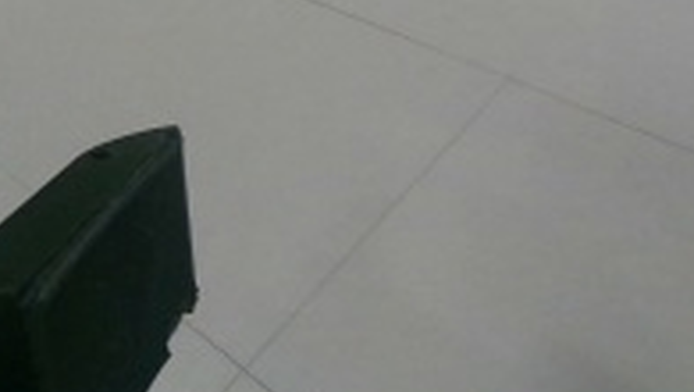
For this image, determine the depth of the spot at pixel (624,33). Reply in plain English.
From where the picture was taken, the spot at pixel (624,33) is about 189 mm away.
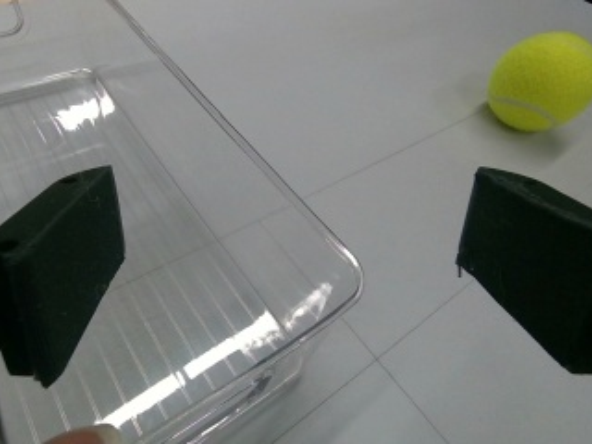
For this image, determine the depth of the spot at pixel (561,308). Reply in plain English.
From where the picture was taken, the spot at pixel (561,308) is about 74 mm away.
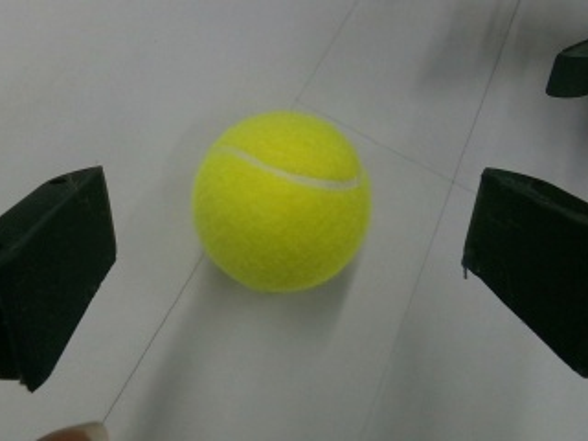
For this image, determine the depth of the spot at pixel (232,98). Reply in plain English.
From where the picture was taken, the spot at pixel (232,98) is about 206 mm away.
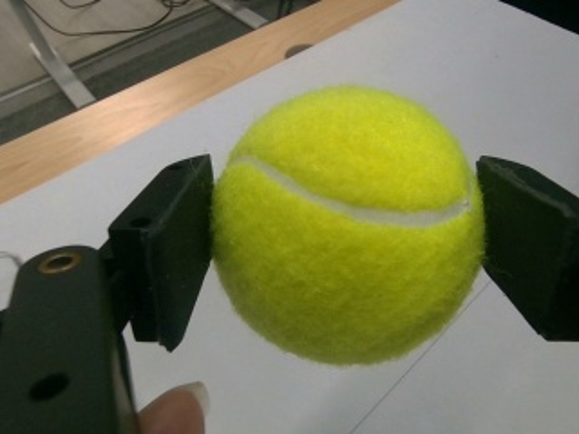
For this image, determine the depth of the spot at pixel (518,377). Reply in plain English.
From where the picture was taken, the spot at pixel (518,377) is about 226 mm away.
